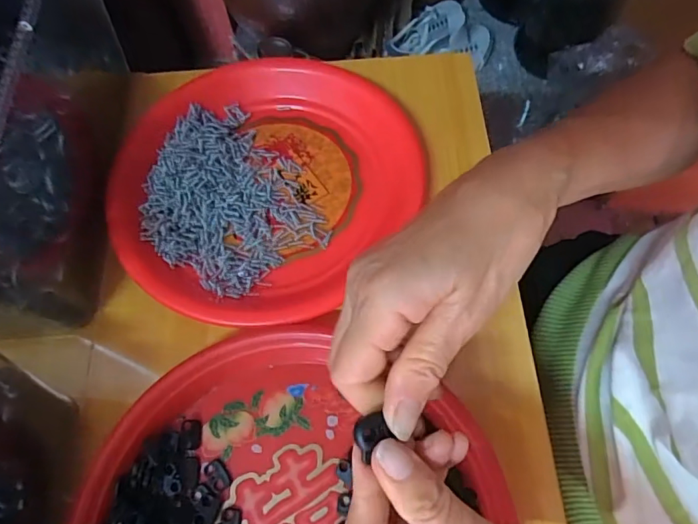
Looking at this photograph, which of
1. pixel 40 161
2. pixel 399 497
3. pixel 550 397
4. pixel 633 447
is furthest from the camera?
pixel 550 397

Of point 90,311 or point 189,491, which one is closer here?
point 189,491

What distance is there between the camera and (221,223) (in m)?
0.36

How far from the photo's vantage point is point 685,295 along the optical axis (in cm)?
25.3

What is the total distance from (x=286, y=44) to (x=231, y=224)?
23.70 inches

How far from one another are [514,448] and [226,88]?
13.90 inches

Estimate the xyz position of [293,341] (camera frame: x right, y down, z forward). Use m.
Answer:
(-0.035, 0.051, 0.308)

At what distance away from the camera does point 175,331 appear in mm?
343

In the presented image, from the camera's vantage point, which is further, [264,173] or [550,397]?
[264,173]

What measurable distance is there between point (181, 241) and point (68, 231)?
2.86 inches

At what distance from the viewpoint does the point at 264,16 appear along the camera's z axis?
2.747 feet

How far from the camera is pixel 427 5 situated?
3.383 ft

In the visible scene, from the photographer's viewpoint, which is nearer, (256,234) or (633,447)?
(633,447)

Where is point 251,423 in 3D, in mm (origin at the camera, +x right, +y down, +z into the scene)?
(-62, 103, 309)

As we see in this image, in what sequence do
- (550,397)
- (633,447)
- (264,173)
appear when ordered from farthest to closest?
(264,173) > (550,397) > (633,447)

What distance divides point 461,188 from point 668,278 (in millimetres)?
144

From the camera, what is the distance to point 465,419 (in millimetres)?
288

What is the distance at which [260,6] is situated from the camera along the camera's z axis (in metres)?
0.83

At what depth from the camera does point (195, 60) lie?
1197mm

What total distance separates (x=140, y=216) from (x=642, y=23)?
775mm

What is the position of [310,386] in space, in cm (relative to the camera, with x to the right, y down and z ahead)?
(-2.6, 8.2, 31.7)

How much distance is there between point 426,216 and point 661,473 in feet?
0.68

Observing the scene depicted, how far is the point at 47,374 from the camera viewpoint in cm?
44.1
